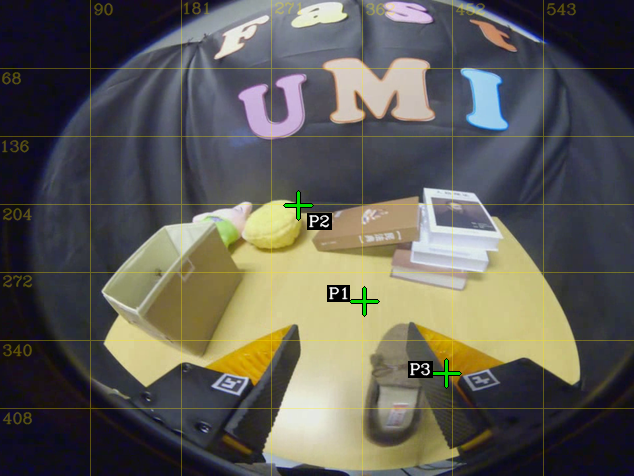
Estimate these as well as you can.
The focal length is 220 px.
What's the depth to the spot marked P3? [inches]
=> 2.6
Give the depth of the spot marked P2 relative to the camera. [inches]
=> 35.8
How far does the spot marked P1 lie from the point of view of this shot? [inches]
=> 15.7
